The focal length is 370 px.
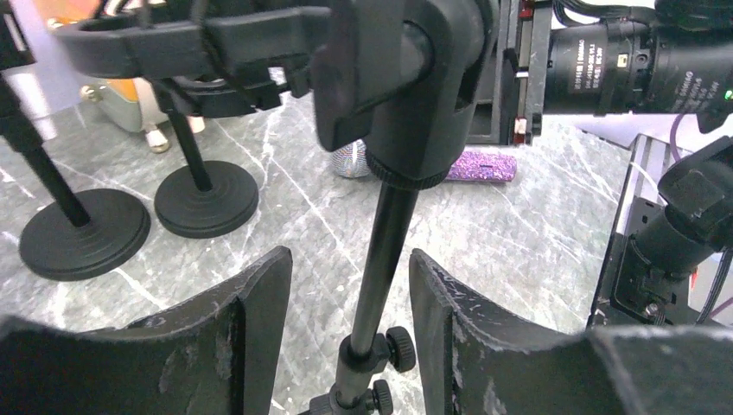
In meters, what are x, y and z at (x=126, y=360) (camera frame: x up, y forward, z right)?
(-0.019, 0.048, -0.031)

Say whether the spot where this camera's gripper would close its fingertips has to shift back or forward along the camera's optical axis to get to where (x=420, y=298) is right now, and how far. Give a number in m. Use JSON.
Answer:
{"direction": "back", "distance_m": 0.032}

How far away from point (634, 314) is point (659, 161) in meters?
0.328

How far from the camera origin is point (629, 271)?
1.361ft

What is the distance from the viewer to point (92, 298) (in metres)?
0.340

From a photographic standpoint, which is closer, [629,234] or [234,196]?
[234,196]

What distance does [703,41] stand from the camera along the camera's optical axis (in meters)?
0.204

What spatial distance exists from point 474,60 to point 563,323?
0.382 meters

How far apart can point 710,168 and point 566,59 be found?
0.231m

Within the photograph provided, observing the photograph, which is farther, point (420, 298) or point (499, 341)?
point (420, 298)

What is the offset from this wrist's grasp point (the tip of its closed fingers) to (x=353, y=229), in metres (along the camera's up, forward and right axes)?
(-0.005, 0.278, -0.007)

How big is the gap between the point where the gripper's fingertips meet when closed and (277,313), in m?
0.038

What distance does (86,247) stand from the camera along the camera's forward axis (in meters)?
0.356

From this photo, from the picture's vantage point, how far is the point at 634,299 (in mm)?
389

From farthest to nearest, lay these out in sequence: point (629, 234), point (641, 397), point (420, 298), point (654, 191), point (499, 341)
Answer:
point (654, 191), point (629, 234), point (420, 298), point (499, 341), point (641, 397)

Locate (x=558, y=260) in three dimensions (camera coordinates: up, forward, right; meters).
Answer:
(-0.058, 0.426, 0.222)

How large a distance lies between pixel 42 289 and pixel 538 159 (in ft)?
2.017

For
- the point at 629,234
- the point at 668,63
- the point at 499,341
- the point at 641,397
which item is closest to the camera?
the point at 641,397

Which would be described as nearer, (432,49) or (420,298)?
(432,49)

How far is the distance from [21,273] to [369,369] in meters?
0.374

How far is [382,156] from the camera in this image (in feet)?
0.260

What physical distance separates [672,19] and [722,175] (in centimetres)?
21.3

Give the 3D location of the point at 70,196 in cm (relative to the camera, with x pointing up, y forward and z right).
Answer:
(1.2, 34.3, -27.4)

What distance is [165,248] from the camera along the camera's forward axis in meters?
0.384

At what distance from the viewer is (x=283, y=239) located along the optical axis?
40.9cm

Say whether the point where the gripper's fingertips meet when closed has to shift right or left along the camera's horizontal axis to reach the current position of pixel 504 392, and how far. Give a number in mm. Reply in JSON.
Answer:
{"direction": "right", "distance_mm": 27}

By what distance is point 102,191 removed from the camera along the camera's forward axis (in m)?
0.406
